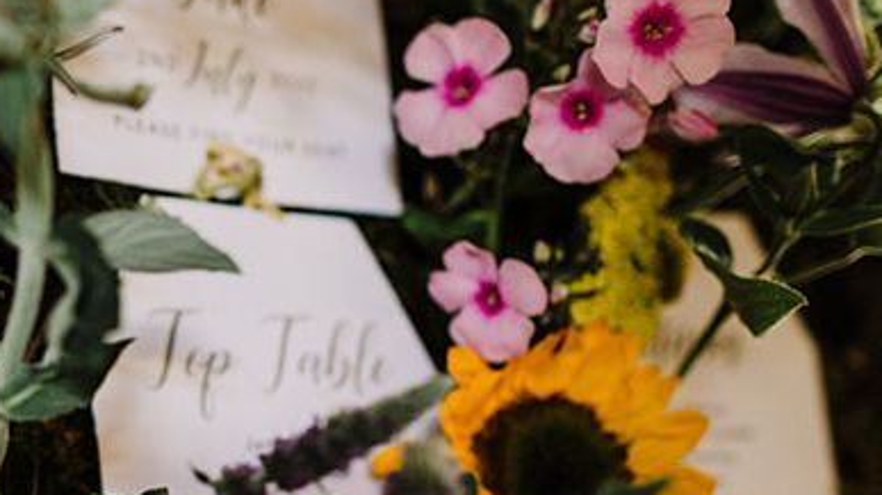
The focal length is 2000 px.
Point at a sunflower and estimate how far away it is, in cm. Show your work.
Position in the image: (573, 439)
Opposite edges: (441, 414), (709, 477)
Size in pixels = √((709 - 441)² + (477 - 414)²) = 275 px
True size ≈ 7.6 cm
Distance from the camera = focal length · true size / size in pixels = 2000 · 7.6 / 275 = 55.3 cm
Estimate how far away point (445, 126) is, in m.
0.576
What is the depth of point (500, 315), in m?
0.561
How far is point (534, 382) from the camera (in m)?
0.551
